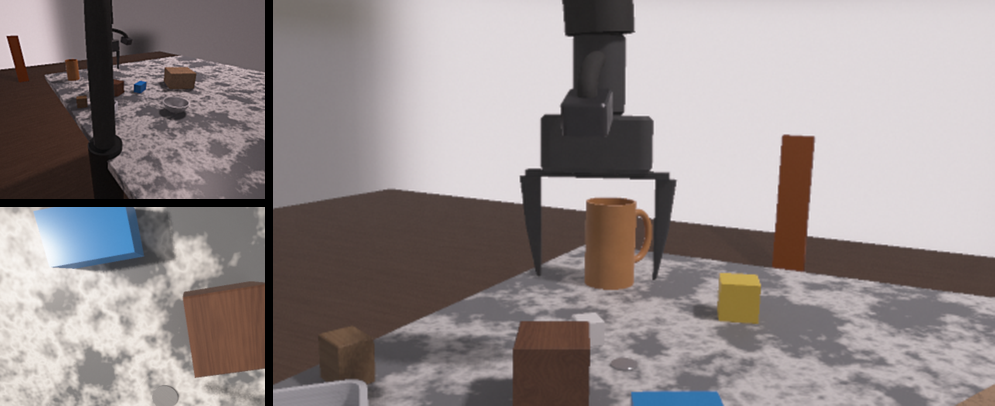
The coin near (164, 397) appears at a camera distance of 22.9cm.
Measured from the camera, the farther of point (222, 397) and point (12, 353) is point (12, 353).
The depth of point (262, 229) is 19.5cm.
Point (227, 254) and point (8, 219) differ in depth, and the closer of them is point (227, 254).
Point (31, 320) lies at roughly 24.9cm from the camera.
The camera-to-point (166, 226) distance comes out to 21.2cm.
